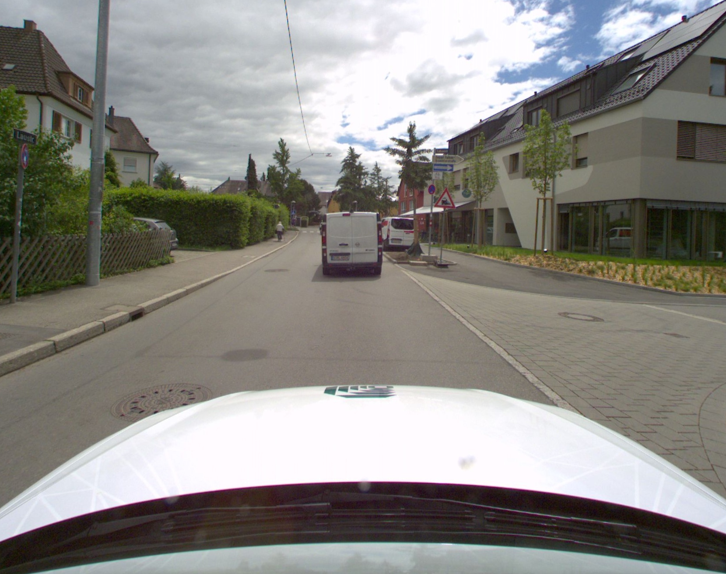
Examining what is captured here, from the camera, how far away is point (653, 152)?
18.0 metres

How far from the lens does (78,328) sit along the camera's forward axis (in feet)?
19.8

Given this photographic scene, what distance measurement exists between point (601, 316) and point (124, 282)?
10.4 meters

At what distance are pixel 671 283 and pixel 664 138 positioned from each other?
8.45 metres

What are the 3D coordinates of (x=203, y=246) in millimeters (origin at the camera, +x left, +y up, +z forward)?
(7900, 1979, 20629)

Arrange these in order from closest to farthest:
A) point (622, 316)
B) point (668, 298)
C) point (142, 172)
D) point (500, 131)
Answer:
point (622, 316) → point (668, 298) → point (500, 131) → point (142, 172)

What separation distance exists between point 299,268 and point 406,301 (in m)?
7.01

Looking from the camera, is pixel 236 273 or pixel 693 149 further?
pixel 693 149

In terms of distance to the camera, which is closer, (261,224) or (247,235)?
(247,235)

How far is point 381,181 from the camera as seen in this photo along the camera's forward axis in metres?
72.6

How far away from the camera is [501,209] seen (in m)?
29.9

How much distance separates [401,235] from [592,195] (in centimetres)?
975

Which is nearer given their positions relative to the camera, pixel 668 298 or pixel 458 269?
pixel 668 298

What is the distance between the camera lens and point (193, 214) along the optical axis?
20.2 metres

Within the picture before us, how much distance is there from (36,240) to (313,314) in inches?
212

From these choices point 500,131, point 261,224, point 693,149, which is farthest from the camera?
point 500,131

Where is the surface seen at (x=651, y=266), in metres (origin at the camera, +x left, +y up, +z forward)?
(-9.94, 0.76, 14.95)

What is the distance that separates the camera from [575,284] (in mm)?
13469

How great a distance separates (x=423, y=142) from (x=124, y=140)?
115 feet

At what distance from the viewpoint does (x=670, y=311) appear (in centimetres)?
982

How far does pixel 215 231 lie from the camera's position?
2082cm

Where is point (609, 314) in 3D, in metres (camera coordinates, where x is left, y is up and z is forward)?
(-4.99, -0.50, 8.91)

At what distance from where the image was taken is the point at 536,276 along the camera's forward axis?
14.8 m
